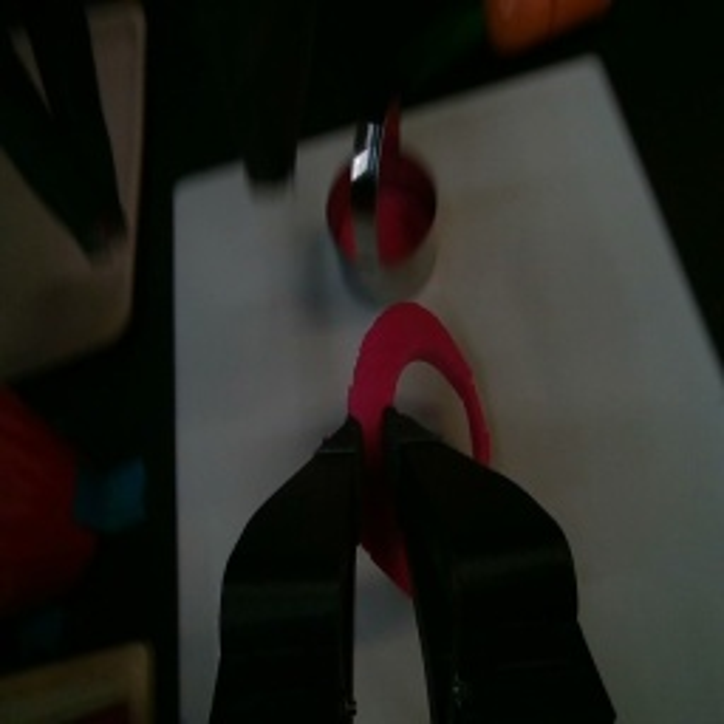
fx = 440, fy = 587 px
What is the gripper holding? A pinkish-red ring
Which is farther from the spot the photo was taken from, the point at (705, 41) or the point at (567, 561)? Probably the point at (705, 41).
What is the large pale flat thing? A white board
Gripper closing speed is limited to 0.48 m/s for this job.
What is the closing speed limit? The closing speed limit is 0.48 m/s.
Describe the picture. In a dim scene, a black two-fingered gripper holds a pinkish-red ring over a pale board, with a small metallic cup-like object with a red inside just beyond it.
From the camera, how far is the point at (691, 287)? Its depth is about 22.4 centimeters.
